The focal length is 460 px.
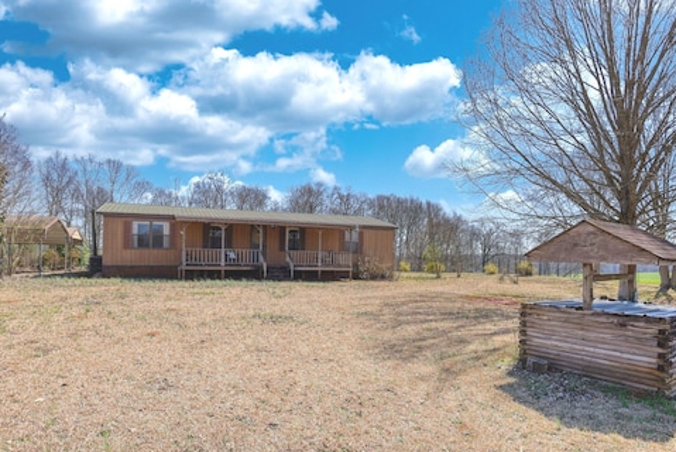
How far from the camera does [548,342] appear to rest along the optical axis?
6.64 metres

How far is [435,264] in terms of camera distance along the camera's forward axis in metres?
30.3

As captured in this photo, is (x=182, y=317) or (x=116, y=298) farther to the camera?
(x=116, y=298)

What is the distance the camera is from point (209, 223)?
73.2 feet

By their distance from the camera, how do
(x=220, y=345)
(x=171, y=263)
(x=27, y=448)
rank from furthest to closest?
1. (x=171, y=263)
2. (x=220, y=345)
3. (x=27, y=448)

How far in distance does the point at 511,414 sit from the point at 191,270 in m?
19.1

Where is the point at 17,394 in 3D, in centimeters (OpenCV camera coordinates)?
(-348, 184, 492)

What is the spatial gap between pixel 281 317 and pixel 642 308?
6.81 metres

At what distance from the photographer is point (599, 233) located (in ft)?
20.4

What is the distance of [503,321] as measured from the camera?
10.7 meters

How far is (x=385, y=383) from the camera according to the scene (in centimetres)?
588

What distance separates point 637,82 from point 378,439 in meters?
9.84

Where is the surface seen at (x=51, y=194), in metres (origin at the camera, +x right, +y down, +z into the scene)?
(-24.70, -2.66, 40.01)

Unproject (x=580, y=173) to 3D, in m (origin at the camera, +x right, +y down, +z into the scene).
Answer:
(5.66, -1.21, 10.91)

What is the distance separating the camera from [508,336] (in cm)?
888

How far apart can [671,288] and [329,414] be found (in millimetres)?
24196

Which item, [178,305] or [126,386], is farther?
[178,305]

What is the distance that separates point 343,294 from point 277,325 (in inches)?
258

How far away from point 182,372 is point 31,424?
1.99 m

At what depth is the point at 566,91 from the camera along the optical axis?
10.9 m

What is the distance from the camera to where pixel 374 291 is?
17235 mm

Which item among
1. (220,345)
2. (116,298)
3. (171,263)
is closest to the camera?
(220,345)

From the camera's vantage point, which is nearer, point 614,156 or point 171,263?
point 614,156
